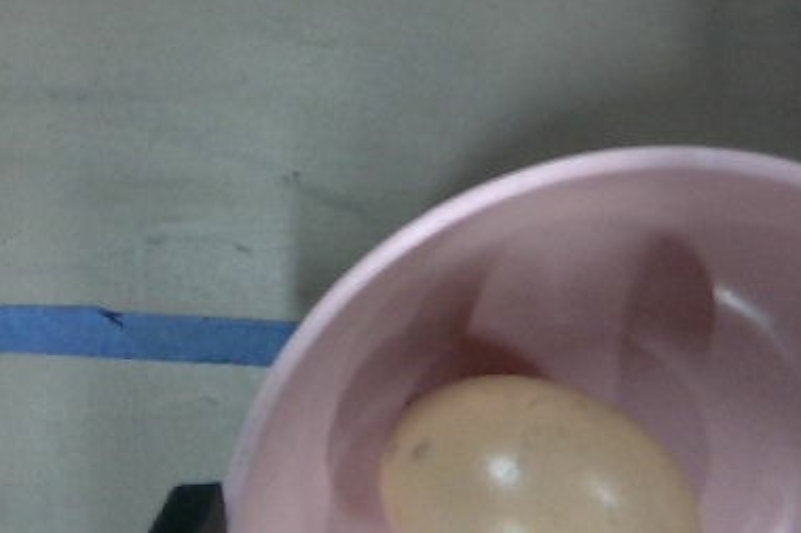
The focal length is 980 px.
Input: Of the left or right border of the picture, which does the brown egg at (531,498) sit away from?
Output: Left
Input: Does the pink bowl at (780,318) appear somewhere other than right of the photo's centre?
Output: No
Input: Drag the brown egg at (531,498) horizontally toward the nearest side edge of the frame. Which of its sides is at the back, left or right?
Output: Left
